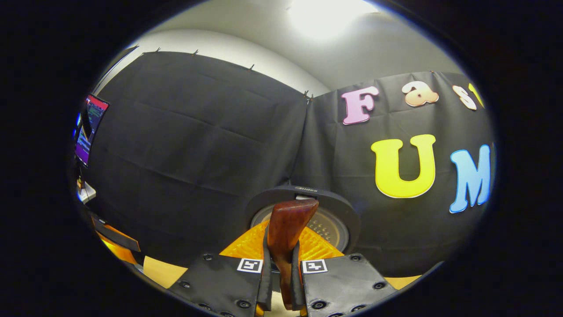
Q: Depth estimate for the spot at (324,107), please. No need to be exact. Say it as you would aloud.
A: Ninety centimetres.
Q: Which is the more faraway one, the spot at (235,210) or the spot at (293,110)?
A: The spot at (293,110).
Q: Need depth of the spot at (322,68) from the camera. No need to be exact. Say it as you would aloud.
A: One hundred forty-eight centimetres.
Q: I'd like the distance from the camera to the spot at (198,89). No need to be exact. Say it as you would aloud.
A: Sixty-seven centimetres.
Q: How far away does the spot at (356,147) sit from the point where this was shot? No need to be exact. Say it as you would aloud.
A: Sixty-one centimetres.
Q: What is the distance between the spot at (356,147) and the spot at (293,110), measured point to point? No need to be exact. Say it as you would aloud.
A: Sixty-three centimetres.
